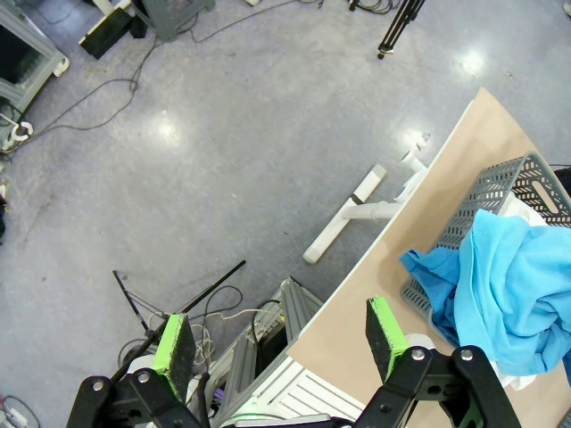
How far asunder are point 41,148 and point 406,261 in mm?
1697

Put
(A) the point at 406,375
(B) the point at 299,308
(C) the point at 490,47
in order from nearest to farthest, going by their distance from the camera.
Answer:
(A) the point at 406,375 < (B) the point at 299,308 < (C) the point at 490,47

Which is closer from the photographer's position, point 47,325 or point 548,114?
point 47,325

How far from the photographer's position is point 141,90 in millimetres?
1310

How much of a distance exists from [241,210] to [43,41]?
126.1cm

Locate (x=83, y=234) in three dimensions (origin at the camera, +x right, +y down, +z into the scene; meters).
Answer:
(-0.947, 0.090, 1.304)

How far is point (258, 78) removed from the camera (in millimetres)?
1340

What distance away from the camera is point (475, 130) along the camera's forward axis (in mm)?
496

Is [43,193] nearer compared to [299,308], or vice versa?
[299,308]

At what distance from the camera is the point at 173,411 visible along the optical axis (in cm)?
7.7

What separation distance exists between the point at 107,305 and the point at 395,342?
5.076 ft

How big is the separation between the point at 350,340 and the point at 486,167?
0.386 m

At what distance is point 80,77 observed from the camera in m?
1.289

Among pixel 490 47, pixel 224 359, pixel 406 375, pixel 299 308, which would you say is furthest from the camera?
pixel 490 47

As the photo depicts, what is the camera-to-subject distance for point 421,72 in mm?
1386

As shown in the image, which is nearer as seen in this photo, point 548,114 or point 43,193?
point 43,193

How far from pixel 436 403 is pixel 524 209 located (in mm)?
393

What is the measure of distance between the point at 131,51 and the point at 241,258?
1.131 meters

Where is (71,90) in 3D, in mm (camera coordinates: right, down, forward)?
(-1079, -631, 1287)

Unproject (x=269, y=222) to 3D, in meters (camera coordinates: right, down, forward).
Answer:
(-0.067, 0.028, 1.349)

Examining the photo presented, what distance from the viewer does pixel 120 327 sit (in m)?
1.324

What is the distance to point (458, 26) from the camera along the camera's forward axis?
55.29 inches

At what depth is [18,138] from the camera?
1.208m
